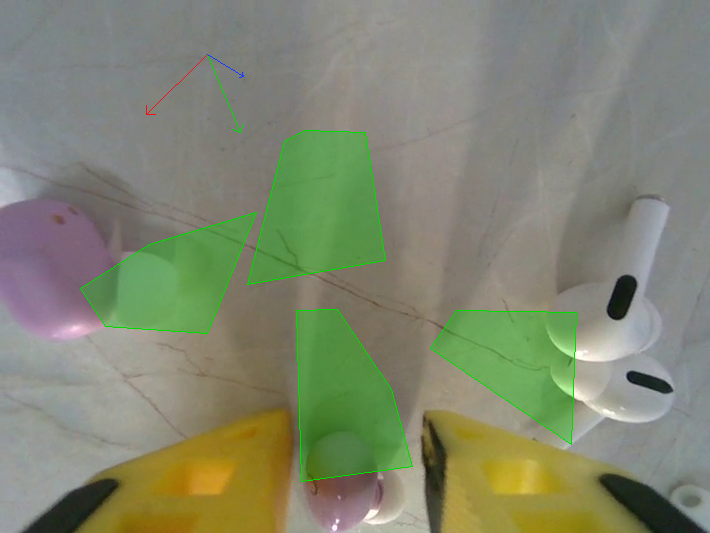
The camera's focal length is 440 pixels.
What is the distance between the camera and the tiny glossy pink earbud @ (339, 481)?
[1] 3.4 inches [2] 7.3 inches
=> 1
